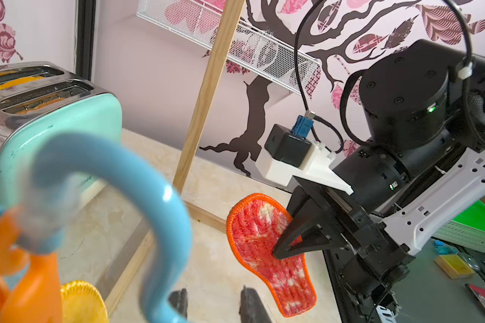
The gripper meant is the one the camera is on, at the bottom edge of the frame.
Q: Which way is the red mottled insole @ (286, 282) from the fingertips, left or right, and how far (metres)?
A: right 0.095 m
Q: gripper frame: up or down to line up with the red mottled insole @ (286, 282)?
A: down
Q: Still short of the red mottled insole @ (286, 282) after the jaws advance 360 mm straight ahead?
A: no
